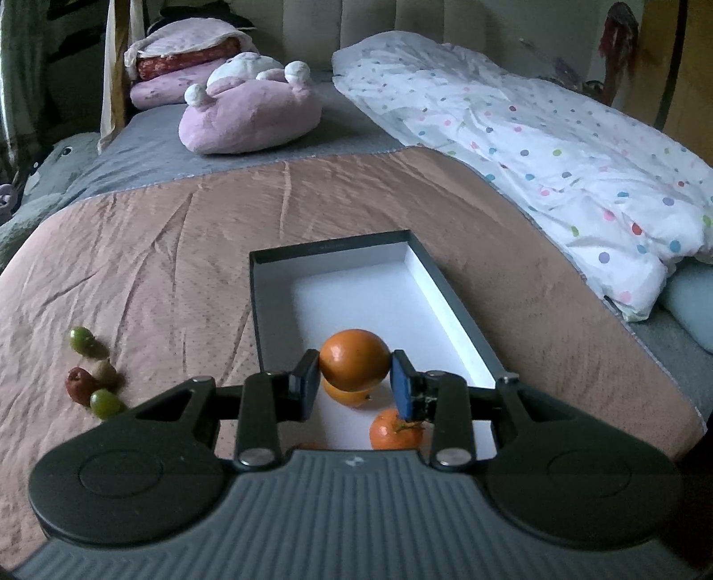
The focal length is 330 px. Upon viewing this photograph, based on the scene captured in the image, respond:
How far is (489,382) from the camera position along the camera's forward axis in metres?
0.25

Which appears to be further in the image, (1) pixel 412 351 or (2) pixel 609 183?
(2) pixel 609 183

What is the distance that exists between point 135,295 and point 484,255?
1.424 feet

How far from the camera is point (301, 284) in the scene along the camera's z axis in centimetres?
35.0

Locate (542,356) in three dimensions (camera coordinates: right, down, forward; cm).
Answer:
(19.0, 7.8, 29.6)

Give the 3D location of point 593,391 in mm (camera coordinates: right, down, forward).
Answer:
(239, 113, 259)

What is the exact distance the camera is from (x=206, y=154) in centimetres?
61.4

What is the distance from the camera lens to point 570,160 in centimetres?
48.5

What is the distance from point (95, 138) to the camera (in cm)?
96.3

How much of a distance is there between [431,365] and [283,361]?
13.1cm

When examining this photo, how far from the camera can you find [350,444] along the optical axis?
0.758 ft

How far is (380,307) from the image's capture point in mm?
337

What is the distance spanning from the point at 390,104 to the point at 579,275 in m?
0.71

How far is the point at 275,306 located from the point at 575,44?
3221mm

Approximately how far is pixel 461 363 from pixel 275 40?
184.7 centimetres

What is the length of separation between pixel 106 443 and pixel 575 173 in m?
0.64

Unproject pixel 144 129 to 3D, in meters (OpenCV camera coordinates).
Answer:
(-0.640, -0.455, 0.783)

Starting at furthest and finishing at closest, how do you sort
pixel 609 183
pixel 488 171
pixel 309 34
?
pixel 309 34
pixel 488 171
pixel 609 183

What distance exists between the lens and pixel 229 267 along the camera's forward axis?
0.37 m

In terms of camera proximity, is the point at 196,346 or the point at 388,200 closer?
the point at 196,346

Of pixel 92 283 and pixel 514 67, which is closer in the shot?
pixel 92 283

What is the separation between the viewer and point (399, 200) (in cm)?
48.7

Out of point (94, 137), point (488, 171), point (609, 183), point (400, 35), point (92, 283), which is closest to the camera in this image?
point (92, 283)
